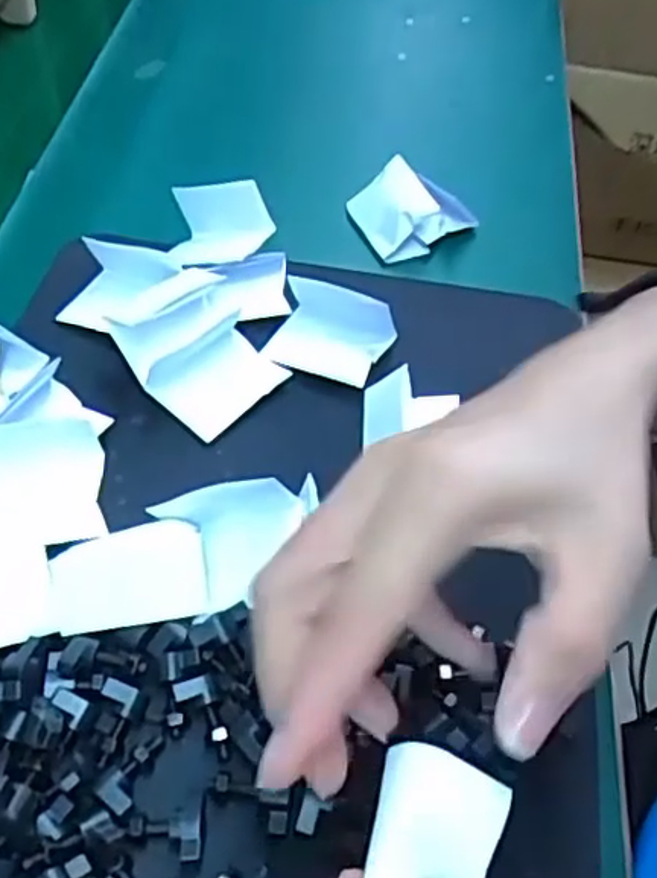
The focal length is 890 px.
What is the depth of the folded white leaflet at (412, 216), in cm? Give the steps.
Edges: (394, 155), (469, 231)
Real span ~ 6.5 cm
Apparent span = sqrt((469 - 394)**2 + (231 - 155)**2) = 107 px
Depth = focal length * real span / apparent span = 890 * 6.5 / 107 = 54.1 cm
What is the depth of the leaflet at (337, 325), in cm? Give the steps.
Edges: (263, 350), (397, 335)
Real span ~ 7.0 cm
Apparent span = sqrt((397 - 263)**2 + (350 - 335)**2) = 135 px
Depth = focal length * real span / apparent span = 890 * 7.0 / 135 = 46.1 cm
